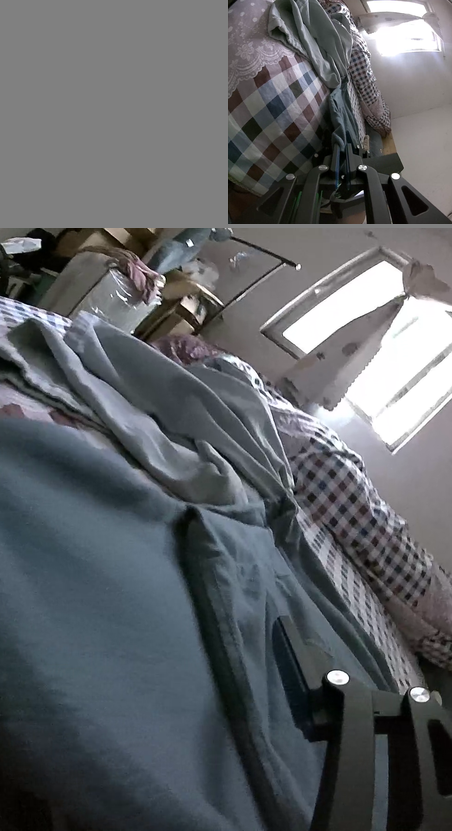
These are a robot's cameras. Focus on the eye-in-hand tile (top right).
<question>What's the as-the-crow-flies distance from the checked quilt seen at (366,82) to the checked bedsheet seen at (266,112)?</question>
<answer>0.954 metres.</answer>
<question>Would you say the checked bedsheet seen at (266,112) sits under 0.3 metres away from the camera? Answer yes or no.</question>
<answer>Yes.</answer>
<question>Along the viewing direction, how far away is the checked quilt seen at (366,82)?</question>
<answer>0.965 metres.</answer>
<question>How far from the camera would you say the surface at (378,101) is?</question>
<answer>1.171 metres.</answer>
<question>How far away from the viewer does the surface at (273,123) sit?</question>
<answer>0.130 metres.</answer>
